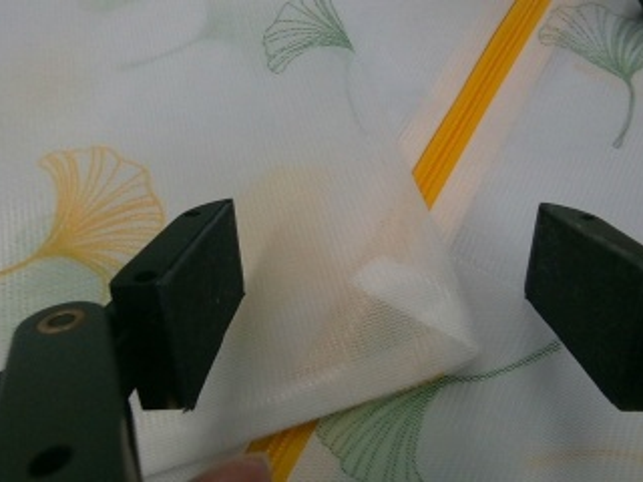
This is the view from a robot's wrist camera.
Operator: Please report the distance between the lens and the spot at column 284, row 350. Answer in a sentence.
Robot: The spot at column 284, row 350 has a depth from the camera of 107 mm.
Operator: Depth to the spot at column 531, row 362, please. Answer in a sentence.
Robot: From the viewpoint of this photo, the spot at column 531, row 362 is 103 mm away.
Operator: I want to know how far the spot at column 284, row 350 is from the spot at column 169, row 191. Answer in a sentence.
Robot: The distance separating the spot at column 284, row 350 and the spot at column 169, row 191 is roughly 58 mm.
Operator: Tell me if the spot at column 577, row 448 is farther away than the spot at column 479, row 61.
Robot: no
